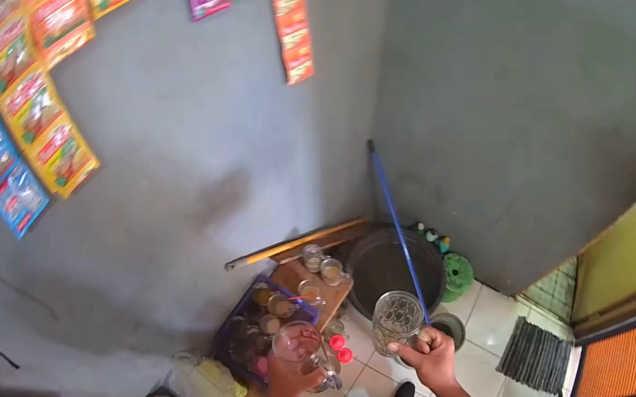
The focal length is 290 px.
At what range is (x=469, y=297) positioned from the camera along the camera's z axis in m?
1.462

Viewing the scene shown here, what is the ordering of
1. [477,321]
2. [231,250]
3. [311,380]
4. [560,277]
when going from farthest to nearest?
[560,277] → [477,321] → [231,250] → [311,380]

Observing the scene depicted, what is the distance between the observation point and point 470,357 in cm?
126.2

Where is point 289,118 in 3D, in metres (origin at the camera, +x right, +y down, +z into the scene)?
(-0.080, -0.218, 0.758)

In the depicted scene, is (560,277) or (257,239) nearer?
(257,239)

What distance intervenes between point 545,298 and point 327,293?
5.245 feet

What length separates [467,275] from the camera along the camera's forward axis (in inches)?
55.30

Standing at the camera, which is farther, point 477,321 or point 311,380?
point 477,321

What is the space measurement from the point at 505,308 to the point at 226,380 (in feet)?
5.297

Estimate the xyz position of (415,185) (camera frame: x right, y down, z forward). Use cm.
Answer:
(48.0, -7.0, 136.2)

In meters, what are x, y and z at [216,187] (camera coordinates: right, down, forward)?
(-0.240, -0.031, 0.643)

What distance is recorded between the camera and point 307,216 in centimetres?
118.3

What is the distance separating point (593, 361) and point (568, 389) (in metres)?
0.256

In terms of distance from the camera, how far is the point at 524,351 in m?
1.230

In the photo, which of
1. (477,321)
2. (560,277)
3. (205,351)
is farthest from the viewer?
(560,277)

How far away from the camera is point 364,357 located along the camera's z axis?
1325 mm

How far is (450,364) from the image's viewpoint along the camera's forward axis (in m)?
0.348

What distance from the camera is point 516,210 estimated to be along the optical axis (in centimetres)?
105.4

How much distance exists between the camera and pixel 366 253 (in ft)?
4.953

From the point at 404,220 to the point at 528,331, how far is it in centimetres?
112.5

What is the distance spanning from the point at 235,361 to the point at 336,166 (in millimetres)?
865

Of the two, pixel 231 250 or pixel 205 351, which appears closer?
pixel 231 250

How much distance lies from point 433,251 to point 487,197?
0.408 meters
